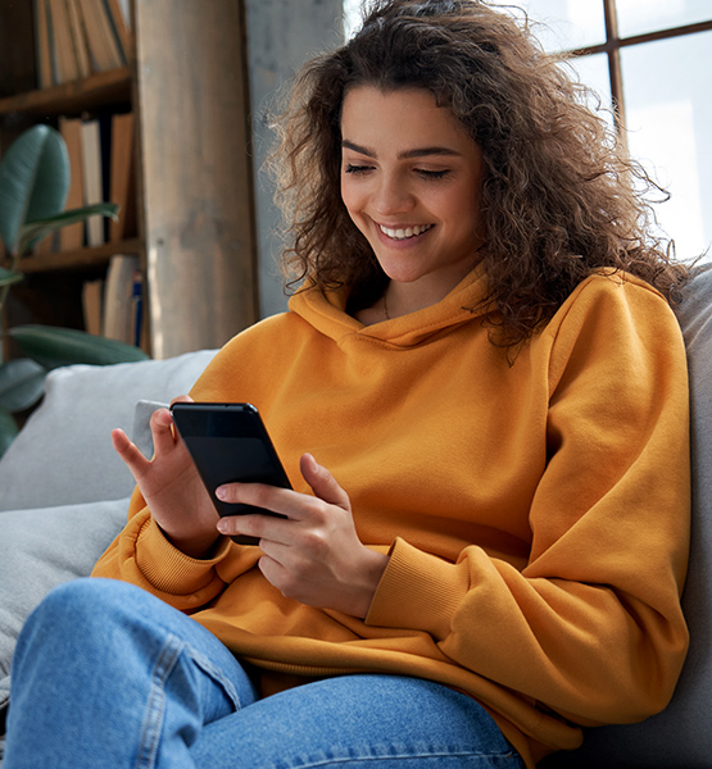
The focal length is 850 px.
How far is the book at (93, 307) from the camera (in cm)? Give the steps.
Endpoints: (92, 280), (92, 334)
Real size ~ 15.6 cm
Size in pixels = 334 - 280 = 54 px
Distance from the camera = focal length * real size / size in pixels = 850 * 15.6 / 54 = 245.6 cm
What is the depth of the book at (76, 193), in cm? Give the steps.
Endpoints: (71, 119), (71, 250)
Real size ~ 37.3 cm
Size in pixels = 250 - 119 = 131 px
Distance from the camera = focal length * real size / size in pixels = 850 * 37.3 / 131 = 242.0 cm
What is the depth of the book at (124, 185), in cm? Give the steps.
Endpoints: (123, 114), (122, 240)
Real size ~ 34.8 cm
Size in pixels = sqrt((123 - 122)**2 + (240 - 114)**2) = 126 px
Distance from the camera = focal length * real size / size in pixels = 850 * 34.8 / 126 = 234.8 cm
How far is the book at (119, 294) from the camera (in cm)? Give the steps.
Endpoints: (123, 254), (121, 341)
Real size ~ 23.6 cm
Size in pixels = sqrt((123 - 121)**2 + (341 - 254)**2) = 87 px
Distance from the camera = focal length * real size / size in pixels = 850 * 23.6 / 87 = 230.6 cm
